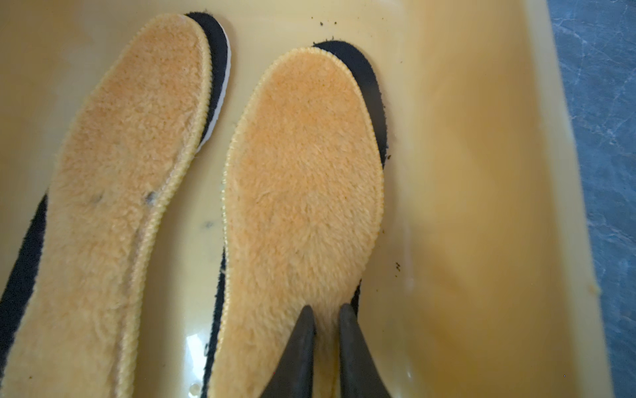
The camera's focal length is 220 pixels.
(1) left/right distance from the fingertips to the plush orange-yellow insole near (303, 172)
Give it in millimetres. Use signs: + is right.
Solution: -9
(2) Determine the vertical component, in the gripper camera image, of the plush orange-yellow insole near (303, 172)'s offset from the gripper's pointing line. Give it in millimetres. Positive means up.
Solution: 51
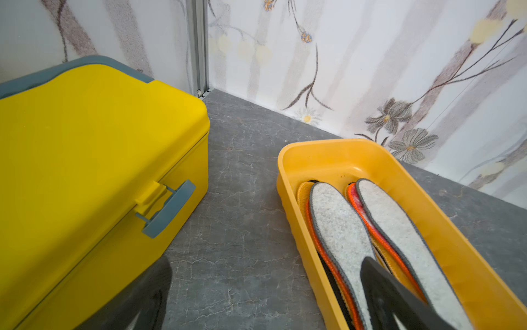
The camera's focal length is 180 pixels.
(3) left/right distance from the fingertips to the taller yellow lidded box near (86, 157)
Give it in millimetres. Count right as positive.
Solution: -127
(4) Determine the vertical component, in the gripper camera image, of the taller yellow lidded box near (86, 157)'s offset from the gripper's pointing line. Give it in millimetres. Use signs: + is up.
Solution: 34
